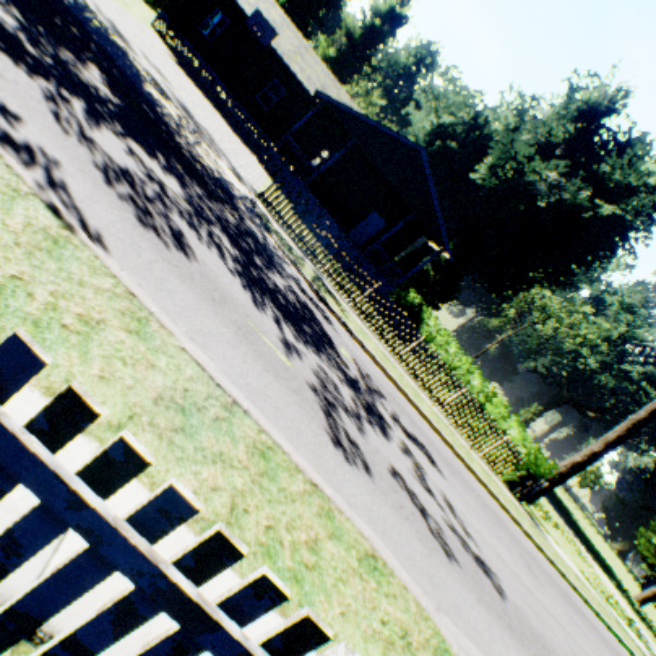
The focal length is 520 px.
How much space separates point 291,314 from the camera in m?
10.1

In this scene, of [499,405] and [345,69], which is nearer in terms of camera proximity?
[499,405]

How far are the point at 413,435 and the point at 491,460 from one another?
920 centimetres

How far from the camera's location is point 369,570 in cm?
525

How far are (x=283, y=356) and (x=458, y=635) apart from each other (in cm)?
407

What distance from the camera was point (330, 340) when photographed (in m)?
11.7

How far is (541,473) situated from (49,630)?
20687 mm

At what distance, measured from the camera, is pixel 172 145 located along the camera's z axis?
1117cm

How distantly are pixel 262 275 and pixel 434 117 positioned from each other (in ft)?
131

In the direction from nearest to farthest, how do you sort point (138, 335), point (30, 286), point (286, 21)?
point (30, 286) < point (138, 335) < point (286, 21)

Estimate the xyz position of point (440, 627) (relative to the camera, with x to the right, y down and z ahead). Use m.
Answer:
(1.15, 3.18, 5.88)

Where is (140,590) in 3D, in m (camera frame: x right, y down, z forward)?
(-0.55, 0.76, 1.48)

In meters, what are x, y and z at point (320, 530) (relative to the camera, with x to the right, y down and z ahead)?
(-0.10, 1.86, 4.90)

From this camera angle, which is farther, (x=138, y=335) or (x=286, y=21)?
(x=286, y=21)

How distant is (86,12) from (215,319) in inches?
467

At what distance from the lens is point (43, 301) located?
11.3ft

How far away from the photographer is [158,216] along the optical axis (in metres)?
7.14

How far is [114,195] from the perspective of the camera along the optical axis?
20.5 feet

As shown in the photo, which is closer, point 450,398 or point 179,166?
point 179,166

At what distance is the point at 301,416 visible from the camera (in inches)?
269

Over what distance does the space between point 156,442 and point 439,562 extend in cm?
549

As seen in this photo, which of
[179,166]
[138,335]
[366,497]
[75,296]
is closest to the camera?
[75,296]

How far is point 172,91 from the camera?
17.4 meters
